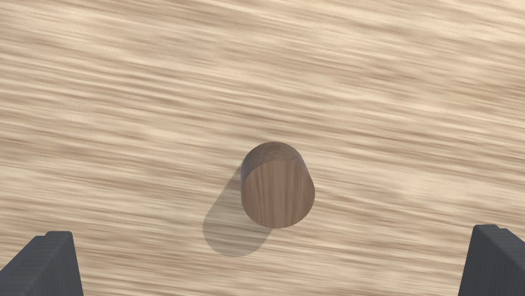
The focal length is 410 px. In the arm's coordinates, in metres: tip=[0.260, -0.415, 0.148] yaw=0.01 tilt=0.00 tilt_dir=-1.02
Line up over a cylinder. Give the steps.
Cylinder: pixel (275, 186)
Going straight down, the gripper lands at: (256, 135)
Error right in the image ≈ 0.008 m
Error up in the image ≈ -0.017 m
Image right, in the arm's axes = (cos(yaw), sin(yaw)) = (cos(0.01), sin(0.01)) = (1.000, 0.010)
Image up, in the arm's axes = (-sin(yaw), cos(yaw)) = (-0.010, 1.000)
Move = error right × image right + error up × image up = 0.008 × (1.000, 0.010) + (-0.017) × (-0.010, 1.000) = (0.008, -0.017) m
Target = tip + move = (0.260, -0.415) + (0.008, -0.017) = (0.268, -0.432) m
Length of the move = √(0.008² + (-0.017)²) = 0.019 m
Lined up to begin with (within 0.02 m)? 0.019 < 0.02, so yes
